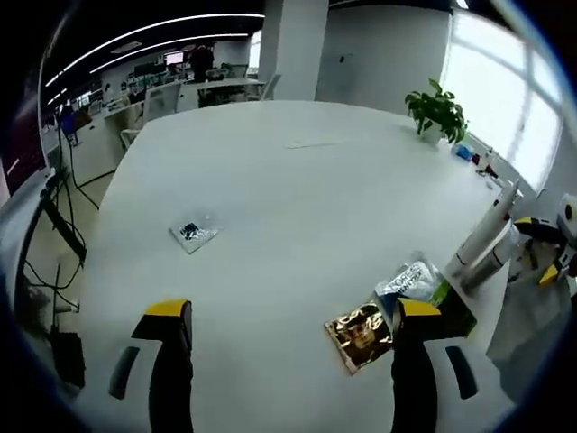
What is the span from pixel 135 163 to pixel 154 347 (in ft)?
1.45

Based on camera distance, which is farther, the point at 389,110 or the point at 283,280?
the point at 389,110

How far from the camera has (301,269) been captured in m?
0.21

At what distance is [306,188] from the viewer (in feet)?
1.07

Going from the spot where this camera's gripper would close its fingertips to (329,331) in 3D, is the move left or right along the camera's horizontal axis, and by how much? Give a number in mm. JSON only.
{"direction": "right", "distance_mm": 39}

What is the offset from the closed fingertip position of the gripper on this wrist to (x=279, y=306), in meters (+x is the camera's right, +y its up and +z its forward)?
(-0.010, -0.041, 0.055)

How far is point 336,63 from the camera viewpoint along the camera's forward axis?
2.50m

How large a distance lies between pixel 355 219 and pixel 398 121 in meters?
1.15

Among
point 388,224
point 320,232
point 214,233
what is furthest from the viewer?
point 388,224

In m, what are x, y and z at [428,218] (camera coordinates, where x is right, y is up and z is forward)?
(0.268, -0.004, 0.307)

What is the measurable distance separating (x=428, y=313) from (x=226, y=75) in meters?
3.93

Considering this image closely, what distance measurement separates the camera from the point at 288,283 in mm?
199

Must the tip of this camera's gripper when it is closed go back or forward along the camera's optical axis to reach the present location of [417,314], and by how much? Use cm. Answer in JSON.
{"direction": "back", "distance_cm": 5.3}

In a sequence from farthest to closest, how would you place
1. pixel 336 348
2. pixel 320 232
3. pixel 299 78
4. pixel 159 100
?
1. pixel 299 78
2. pixel 159 100
3. pixel 320 232
4. pixel 336 348

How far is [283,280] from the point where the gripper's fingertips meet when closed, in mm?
80

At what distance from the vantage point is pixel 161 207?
0.26 meters

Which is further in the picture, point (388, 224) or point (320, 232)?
point (388, 224)

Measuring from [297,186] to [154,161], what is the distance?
0.36 meters

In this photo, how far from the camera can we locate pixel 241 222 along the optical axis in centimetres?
25.5

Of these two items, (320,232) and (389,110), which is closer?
(320,232)

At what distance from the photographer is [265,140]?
0.46 m

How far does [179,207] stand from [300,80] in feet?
9.73

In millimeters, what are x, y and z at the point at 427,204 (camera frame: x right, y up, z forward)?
(297, 27, 343)

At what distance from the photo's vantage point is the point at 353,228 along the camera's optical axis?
0.27m

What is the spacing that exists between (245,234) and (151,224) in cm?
15.5

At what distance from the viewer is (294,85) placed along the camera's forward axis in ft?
7.87

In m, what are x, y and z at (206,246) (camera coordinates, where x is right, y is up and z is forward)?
(-0.107, -0.038, 0.220)
